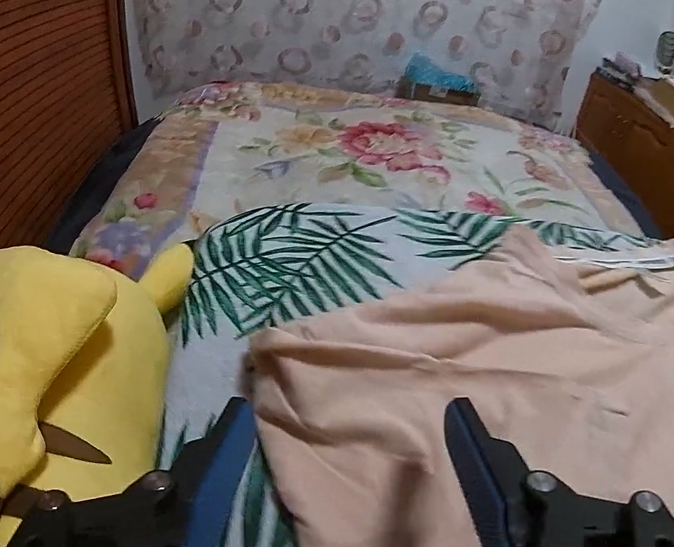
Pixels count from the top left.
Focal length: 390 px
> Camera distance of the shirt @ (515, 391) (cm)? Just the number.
15.8
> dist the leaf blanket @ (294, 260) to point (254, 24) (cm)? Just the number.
173.4
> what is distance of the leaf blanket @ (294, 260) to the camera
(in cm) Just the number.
20.8
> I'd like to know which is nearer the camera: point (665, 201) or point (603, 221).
point (603, 221)
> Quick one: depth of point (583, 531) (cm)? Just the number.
5.1
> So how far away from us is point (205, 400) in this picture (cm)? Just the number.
14.6
